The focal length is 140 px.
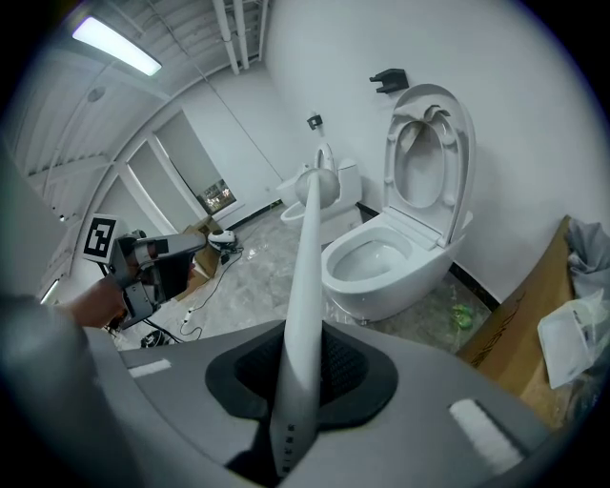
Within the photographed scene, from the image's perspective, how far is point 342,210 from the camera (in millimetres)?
1176

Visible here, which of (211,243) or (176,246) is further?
(211,243)

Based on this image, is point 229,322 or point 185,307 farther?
point 185,307

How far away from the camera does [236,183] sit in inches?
92.86

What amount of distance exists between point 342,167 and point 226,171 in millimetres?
2204

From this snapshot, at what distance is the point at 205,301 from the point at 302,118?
2.630 metres

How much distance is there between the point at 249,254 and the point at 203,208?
1.746m

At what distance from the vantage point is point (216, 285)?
1541 millimetres

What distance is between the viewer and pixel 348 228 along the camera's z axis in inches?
52.46

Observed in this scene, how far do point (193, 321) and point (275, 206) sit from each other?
228.9 cm

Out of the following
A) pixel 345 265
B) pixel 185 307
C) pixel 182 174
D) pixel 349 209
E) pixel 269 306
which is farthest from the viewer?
pixel 182 174

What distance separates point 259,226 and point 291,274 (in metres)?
1.342

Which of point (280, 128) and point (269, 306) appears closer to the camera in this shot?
point (269, 306)

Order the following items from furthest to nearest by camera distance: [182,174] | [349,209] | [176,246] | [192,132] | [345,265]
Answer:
[182,174], [192,132], [349,209], [345,265], [176,246]

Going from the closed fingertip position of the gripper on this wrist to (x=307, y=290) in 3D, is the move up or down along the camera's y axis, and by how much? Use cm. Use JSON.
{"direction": "up", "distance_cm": 2.3}

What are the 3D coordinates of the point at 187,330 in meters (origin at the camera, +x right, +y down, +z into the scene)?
(-1.231, 0.864, 1.155)

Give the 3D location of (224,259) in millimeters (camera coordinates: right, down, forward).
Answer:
(-1122, 160, 1884)

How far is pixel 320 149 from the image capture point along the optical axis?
3.352 feet

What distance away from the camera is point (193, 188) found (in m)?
2.242

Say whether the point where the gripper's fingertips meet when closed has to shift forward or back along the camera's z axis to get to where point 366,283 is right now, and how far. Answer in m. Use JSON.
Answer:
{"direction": "forward", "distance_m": 0.367}

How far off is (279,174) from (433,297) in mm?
2707

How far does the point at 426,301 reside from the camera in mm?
660

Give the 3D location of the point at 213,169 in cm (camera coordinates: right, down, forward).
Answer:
(-163.8, -142.6, 215.9)

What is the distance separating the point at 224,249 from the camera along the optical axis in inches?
77.35

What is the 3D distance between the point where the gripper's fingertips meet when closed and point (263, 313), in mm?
1095

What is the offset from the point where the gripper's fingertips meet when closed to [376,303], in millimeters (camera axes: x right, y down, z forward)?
(294, 165, 410)

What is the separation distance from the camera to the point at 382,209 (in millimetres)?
696
